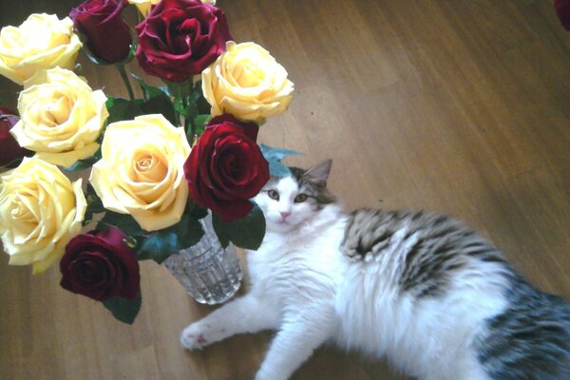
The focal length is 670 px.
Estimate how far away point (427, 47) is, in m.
1.14
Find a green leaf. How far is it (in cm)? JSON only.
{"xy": [171, 239], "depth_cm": 60.6}
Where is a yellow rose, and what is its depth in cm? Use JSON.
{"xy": [143, 171], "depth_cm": 53.1}
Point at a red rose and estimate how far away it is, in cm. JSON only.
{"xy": [226, 167], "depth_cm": 53.6}
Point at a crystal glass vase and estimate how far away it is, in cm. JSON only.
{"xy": [207, 268], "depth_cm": 83.9}
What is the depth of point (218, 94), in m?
0.56
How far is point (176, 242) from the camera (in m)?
0.61
